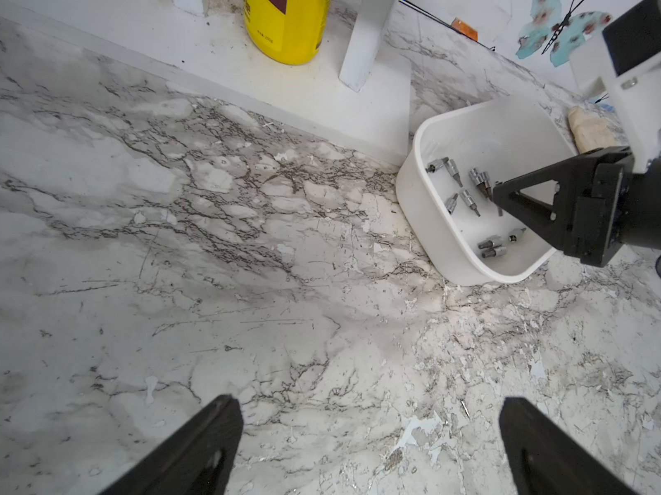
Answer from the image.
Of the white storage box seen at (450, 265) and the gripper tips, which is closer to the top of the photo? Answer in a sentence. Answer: The white storage box seen at (450, 265) is closer to the top edge than the gripper tips.
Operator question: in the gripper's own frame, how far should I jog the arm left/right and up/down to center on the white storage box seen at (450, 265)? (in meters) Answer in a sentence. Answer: In the gripper's frame, pointing the fingers straight at the white storage box seen at (450, 265) calls for a shift of 0.076 m right and 0.039 m down.
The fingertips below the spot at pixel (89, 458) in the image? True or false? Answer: False.
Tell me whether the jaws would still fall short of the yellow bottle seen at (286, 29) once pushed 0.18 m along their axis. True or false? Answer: true
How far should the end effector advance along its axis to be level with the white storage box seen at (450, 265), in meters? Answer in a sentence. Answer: Depth-wise, along the approach, the white storage box seen at (450, 265) lies in front of the fingers by 0.164 m.
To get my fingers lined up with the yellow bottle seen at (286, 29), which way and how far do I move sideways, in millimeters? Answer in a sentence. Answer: Lining my fingers up with the yellow bottle seen at (286, 29) takes a sideways move of 73 mm left.
